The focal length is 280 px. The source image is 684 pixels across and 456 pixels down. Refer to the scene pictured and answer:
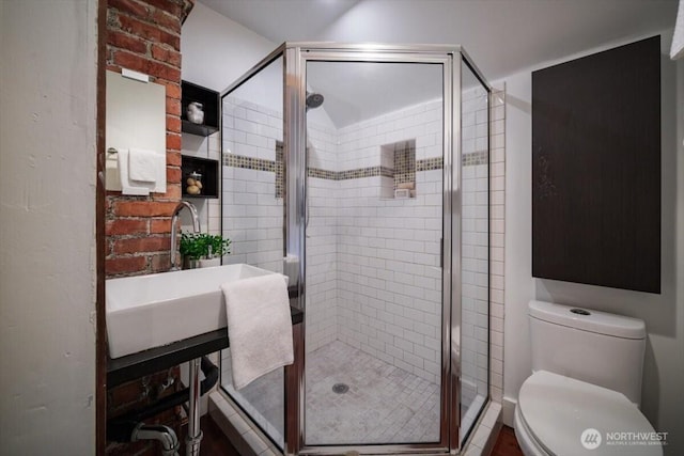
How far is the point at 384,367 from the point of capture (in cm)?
205

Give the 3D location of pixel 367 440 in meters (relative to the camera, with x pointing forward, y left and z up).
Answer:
(1.47, -0.13, -1.12)

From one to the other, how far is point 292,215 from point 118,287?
736mm

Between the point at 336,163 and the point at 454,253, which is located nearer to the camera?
the point at 454,253

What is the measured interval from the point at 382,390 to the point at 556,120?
1.93m

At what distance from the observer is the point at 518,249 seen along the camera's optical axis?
174 cm

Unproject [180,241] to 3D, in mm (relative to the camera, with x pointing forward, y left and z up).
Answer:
(1448, 840, -72)

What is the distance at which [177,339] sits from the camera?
90 centimetres

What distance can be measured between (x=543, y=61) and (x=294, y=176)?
5.23 ft

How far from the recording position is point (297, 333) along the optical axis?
1365 mm

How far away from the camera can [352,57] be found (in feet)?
4.47

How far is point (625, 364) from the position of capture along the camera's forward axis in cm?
130

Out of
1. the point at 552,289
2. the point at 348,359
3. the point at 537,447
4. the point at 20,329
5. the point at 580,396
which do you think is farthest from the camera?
the point at 348,359

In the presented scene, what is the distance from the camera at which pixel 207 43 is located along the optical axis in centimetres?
177

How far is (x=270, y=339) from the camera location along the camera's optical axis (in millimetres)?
1060

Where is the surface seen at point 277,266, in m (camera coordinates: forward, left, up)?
(1.42, 0.33, -0.20)

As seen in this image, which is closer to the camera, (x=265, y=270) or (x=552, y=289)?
(x=265, y=270)

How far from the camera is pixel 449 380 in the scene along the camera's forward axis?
1.40 m

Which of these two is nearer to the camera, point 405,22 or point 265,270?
point 265,270

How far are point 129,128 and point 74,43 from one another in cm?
103

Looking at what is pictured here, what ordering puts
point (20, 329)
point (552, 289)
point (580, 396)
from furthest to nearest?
1. point (552, 289)
2. point (580, 396)
3. point (20, 329)

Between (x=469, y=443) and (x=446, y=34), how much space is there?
2345 mm

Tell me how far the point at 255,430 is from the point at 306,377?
1.42 ft
